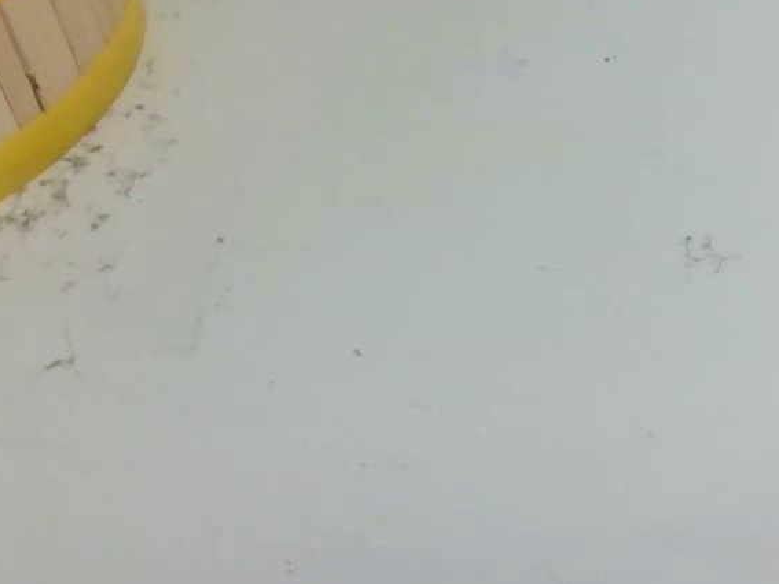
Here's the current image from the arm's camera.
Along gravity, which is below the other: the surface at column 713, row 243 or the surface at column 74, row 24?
surface at column 713, row 243
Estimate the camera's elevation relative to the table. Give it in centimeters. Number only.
22.3
